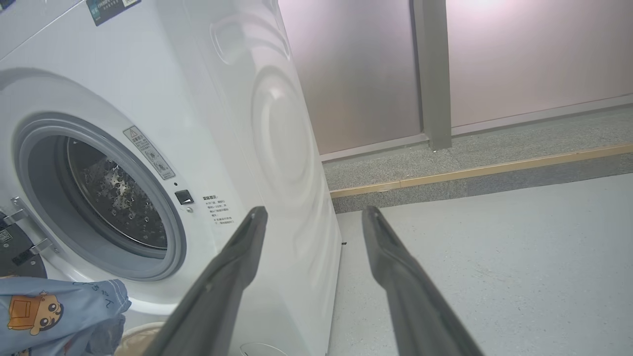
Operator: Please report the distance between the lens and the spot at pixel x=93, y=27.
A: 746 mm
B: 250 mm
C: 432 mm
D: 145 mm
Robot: B: 250 mm
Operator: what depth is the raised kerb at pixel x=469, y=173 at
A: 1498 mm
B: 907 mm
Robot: B: 907 mm
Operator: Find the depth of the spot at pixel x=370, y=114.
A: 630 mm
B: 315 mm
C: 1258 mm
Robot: C: 1258 mm
